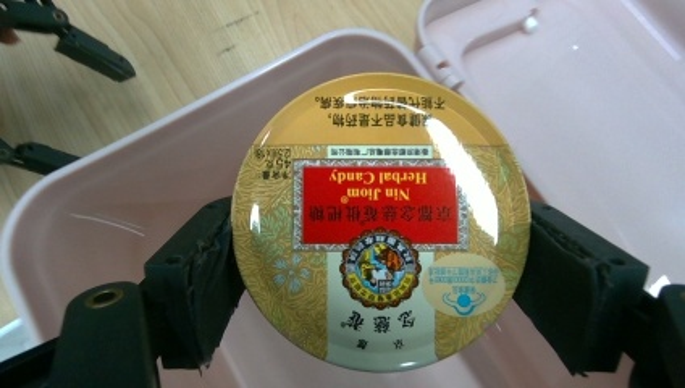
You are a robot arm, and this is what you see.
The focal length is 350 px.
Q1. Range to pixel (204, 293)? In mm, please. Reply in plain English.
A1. By my estimate, pixel (204, 293) is 68 mm from the camera.

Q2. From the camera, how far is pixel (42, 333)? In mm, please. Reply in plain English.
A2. The range from the camera to pixel (42, 333) is 107 mm.

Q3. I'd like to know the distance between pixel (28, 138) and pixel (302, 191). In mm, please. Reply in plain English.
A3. The straight-line distance between pixel (28, 138) and pixel (302, 191) is 291 mm.

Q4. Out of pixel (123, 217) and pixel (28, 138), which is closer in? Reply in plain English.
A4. Between pixel (123, 217) and pixel (28, 138), the lens is nearest to pixel (123, 217).

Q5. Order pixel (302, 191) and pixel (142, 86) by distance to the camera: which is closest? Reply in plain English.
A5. Between pixel (302, 191) and pixel (142, 86), the one more in the foreground is pixel (302, 191).

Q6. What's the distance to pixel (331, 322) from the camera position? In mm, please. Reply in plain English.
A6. Pixel (331, 322) appears at a camera distance of 75 mm.

